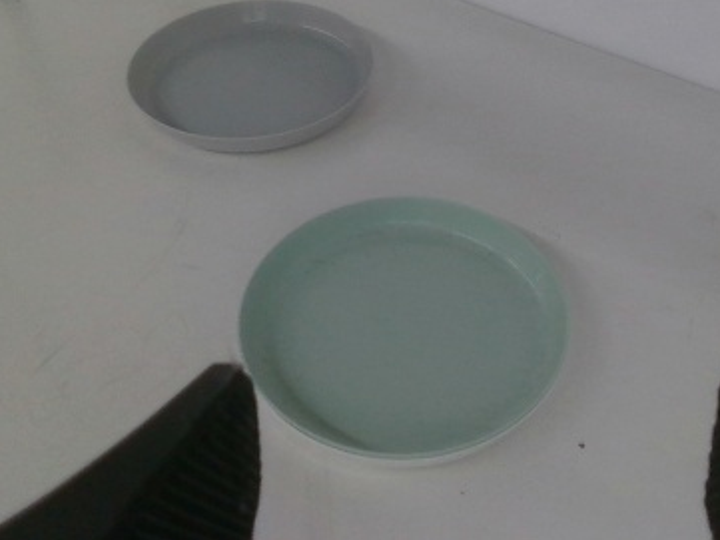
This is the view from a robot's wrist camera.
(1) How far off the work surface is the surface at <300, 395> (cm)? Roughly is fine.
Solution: 0 cm
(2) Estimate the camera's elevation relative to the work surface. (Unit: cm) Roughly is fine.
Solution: 42 cm
